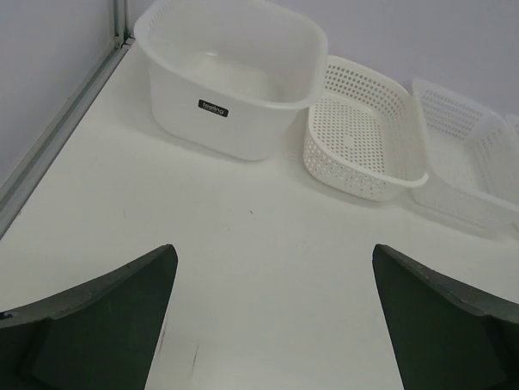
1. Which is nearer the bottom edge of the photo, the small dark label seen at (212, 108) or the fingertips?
The fingertips are nearer the bottom of the photo than the small dark label seen at (212, 108).
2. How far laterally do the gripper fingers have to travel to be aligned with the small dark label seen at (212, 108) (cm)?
Lining my fingers up with the small dark label seen at (212, 108) takes a sideways move of 7.9 cm to the left.
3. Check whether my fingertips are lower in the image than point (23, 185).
Yes.
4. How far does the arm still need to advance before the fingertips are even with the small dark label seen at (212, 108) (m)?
The forward offset of the small dark label seen at (212, 108) from the gripper's fingertips along the approach axis is 0.358 m.
